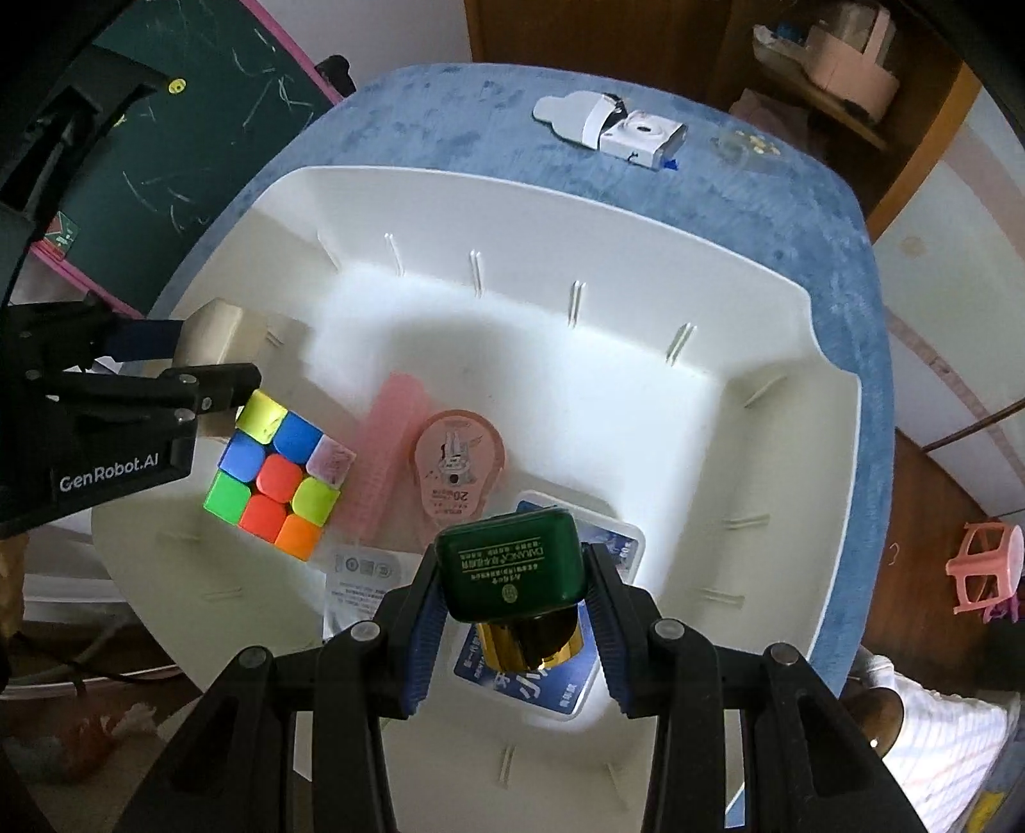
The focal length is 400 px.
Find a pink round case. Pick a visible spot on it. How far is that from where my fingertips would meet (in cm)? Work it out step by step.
Where the fingertips would meet: pixel (521, 562), depth ≈ 12.9 cm
Pink round case: pixel (458, 467), depth ≈ 17.5 cm
Ahead = object depth - fingertip depth = 17.5 - 12.9 = 4.6 cm
Right of the fingertips ≈ -2.8 cm
Down from the fingertips ≈ -3.0 cm
Straight-line distance = sqrt(ahead^2 + right^2 + down^2) = sqrt(4.6^2 + (-2.8)^2 + (-3.0)^2) = 6.2 cm
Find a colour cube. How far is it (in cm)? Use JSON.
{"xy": [281, 480], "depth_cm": 13.9}
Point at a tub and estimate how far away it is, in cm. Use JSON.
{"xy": [630, 262], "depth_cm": 15.2}
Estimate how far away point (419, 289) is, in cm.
22.3
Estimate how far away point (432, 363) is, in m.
0.209
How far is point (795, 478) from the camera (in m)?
0.134
